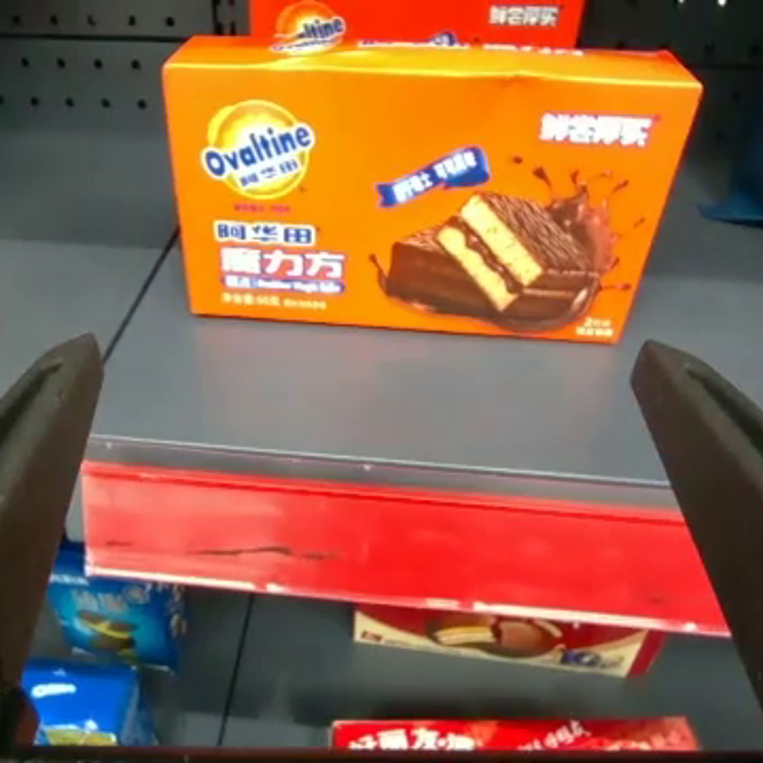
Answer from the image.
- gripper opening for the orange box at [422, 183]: 9.9 cm.
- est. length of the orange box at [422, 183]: 16.5 cm.
